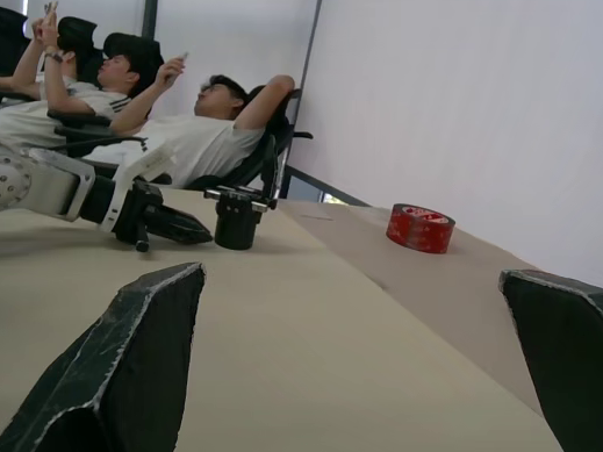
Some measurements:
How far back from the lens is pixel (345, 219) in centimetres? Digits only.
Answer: 80.2
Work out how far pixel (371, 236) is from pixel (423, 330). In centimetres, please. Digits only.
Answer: 30.2
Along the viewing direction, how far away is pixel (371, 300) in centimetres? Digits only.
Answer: 48.4
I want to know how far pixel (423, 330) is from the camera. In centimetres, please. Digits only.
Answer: 43.7
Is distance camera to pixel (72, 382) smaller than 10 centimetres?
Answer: yes
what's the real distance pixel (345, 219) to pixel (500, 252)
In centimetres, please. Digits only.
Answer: 28.3
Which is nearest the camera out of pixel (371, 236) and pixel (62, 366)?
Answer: pixel (62, 366)
